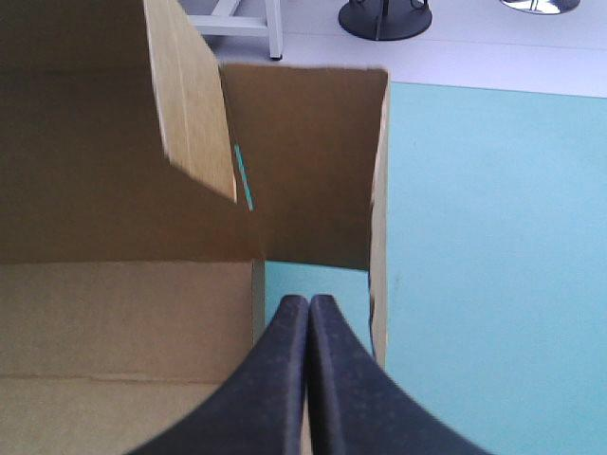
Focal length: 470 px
### Let me know the depth of point (359,273). Use cm. Just the number.
47.8

### Point (597,207) closer than point (351,318)? Write 1 for yes and 0 for no.
0

### What's the depth of point (357,386) in this frame (cm)? Just the number.
7.8

